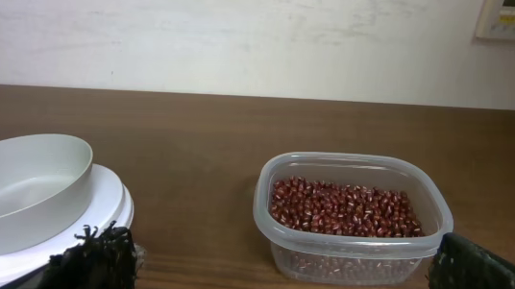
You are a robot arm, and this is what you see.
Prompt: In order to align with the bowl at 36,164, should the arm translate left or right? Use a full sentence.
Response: To line up with the bowl at 36,164, the gripper must shift left.

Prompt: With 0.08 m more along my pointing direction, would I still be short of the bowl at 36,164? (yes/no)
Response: yes

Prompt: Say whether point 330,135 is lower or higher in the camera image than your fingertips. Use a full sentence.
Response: In the camera image, point 330,135 appears higher than the fingertips.

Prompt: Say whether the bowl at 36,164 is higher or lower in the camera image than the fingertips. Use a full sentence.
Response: In the camera image, the bowl at 36,164 appears higher than the fingertips.

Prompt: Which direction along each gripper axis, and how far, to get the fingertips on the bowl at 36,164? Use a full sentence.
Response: In the gripper frame, the offset from the fingertips to the bowl at 36,164 is 0.250 m to the left, 0.084 m down and 0.190 m forward.

